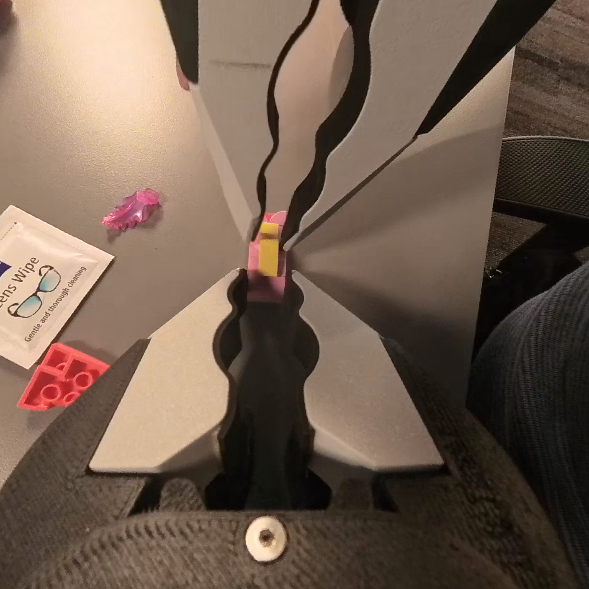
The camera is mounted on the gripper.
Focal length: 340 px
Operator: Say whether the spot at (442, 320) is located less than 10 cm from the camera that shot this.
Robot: No
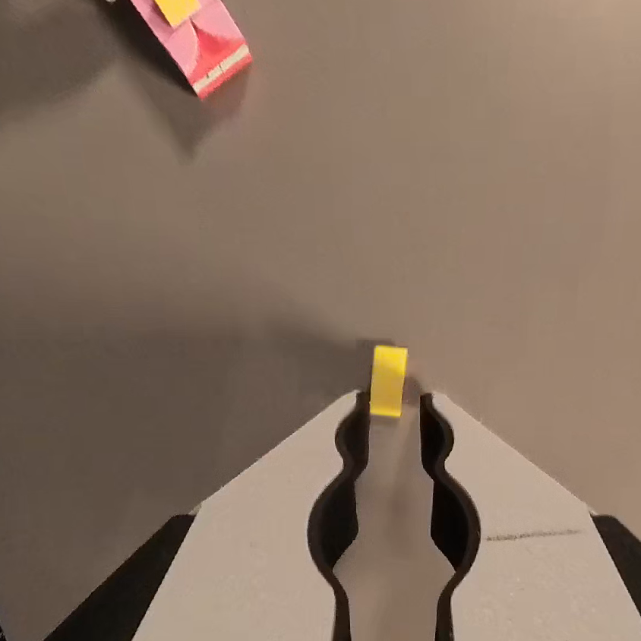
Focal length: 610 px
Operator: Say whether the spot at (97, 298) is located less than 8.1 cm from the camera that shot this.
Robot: No
